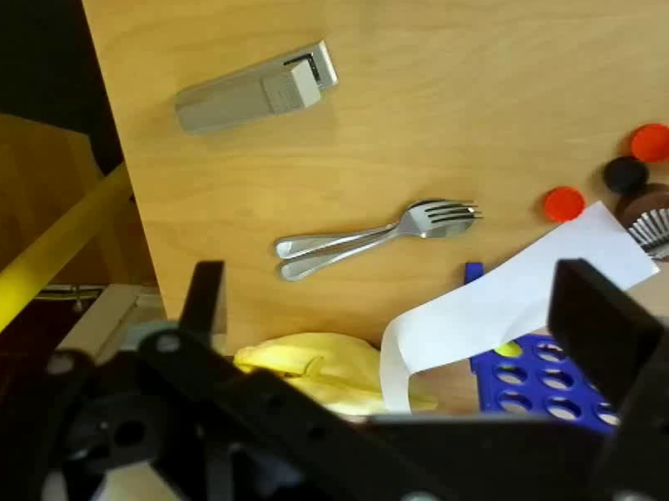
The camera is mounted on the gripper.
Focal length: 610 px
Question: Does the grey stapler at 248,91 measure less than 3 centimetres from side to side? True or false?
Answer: False.

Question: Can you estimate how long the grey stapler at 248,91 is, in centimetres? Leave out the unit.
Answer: 13.9

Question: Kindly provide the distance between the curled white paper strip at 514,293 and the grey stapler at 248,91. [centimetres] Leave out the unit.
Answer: 28.6

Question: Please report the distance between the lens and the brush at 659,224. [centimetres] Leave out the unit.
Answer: 48.1

